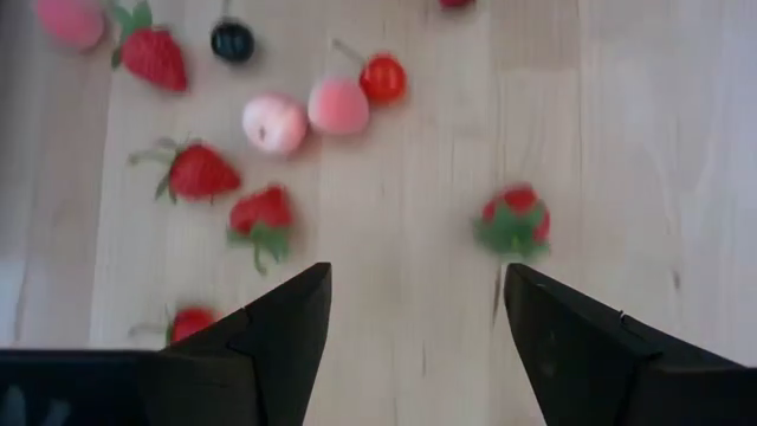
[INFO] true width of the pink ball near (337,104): 3 centimeters
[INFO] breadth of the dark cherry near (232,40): 2 centimeters
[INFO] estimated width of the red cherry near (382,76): 2 centimeters
